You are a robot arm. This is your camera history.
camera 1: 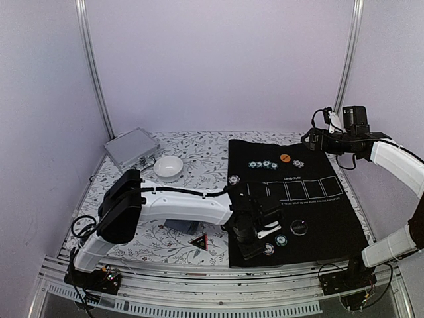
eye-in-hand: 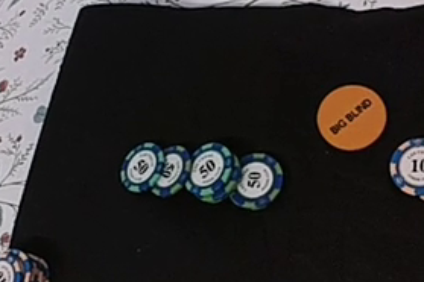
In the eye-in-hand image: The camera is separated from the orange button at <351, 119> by 35.0 cm.
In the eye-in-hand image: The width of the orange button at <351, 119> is 4.9 cm.
